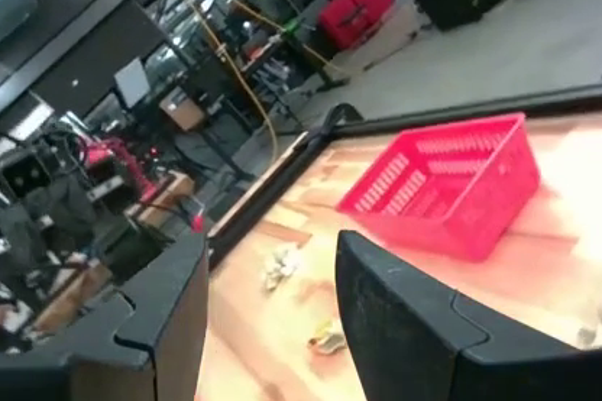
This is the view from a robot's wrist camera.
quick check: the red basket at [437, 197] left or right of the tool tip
right
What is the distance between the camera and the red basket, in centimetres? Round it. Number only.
45
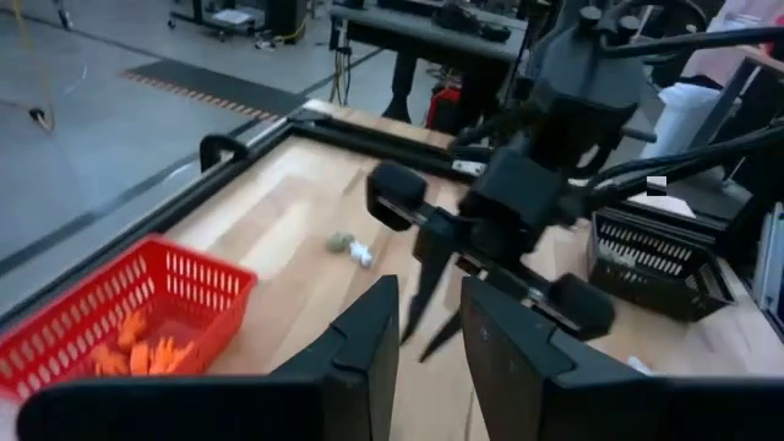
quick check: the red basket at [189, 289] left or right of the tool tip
left
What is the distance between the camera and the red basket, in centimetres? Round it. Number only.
36
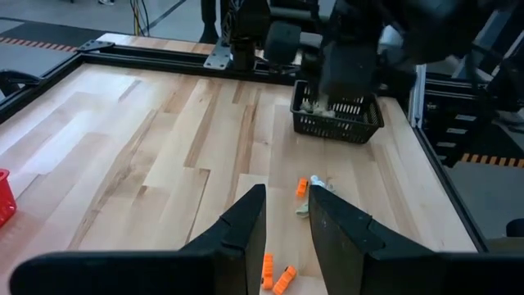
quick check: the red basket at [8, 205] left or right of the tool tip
left
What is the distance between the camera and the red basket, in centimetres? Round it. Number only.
31
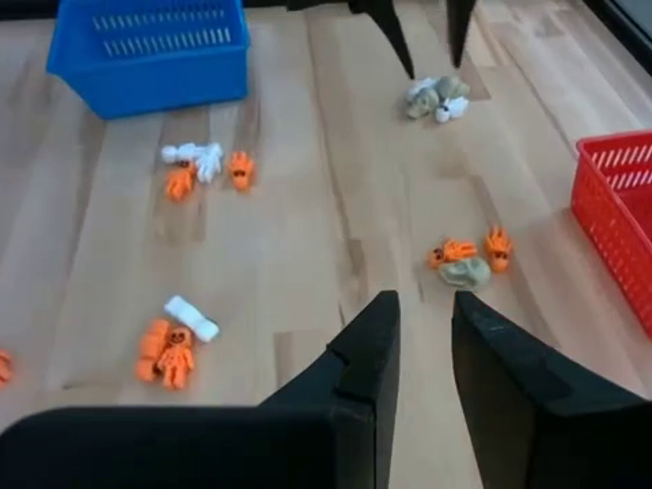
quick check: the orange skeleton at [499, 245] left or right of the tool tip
right
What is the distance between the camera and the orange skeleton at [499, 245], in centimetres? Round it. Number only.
31
